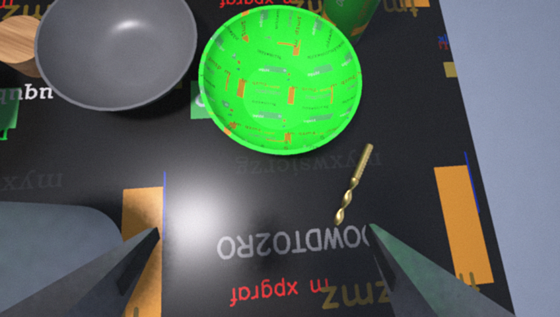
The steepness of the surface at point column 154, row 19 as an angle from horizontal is 38 deg.
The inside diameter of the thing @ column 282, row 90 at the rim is 162mm.
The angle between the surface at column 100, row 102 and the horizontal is 53 deg.
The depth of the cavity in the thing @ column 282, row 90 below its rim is 48mm.
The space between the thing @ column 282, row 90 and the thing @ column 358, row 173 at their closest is 49mm.
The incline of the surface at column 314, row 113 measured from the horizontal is 35 deg.
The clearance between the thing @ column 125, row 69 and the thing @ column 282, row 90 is 11mm.
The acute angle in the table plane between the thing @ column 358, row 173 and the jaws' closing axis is 63 deg.
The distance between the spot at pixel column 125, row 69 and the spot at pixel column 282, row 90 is 190mm.
